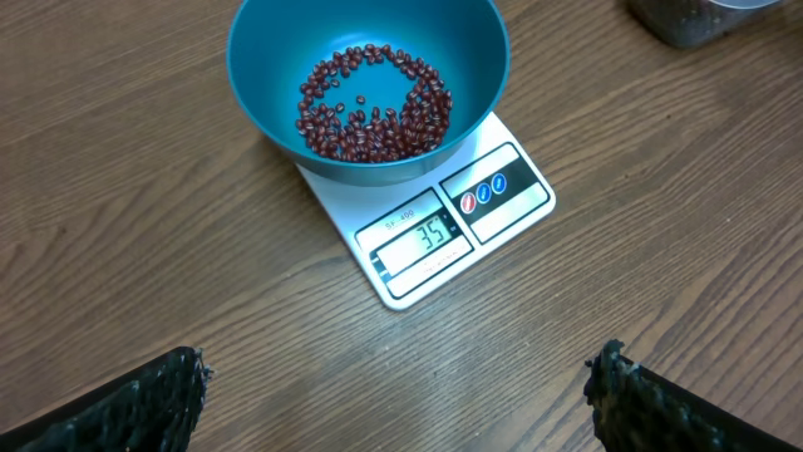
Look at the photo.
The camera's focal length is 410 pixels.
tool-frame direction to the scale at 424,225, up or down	down
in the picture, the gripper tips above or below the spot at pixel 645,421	above
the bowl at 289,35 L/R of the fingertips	left
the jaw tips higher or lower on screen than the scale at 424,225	lower
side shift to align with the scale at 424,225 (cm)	right: 1.6
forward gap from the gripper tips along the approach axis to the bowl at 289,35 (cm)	24.3
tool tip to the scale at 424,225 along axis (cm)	19.3
